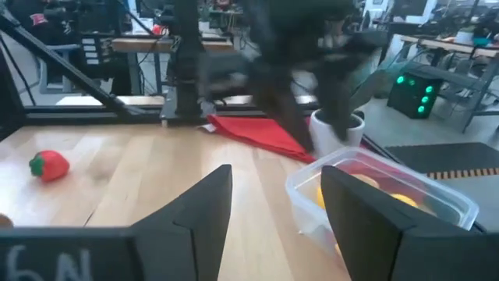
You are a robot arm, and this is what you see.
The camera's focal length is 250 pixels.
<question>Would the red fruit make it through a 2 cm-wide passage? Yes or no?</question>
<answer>No.</answer>
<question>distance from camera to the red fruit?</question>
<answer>37.0 cm.</answer>
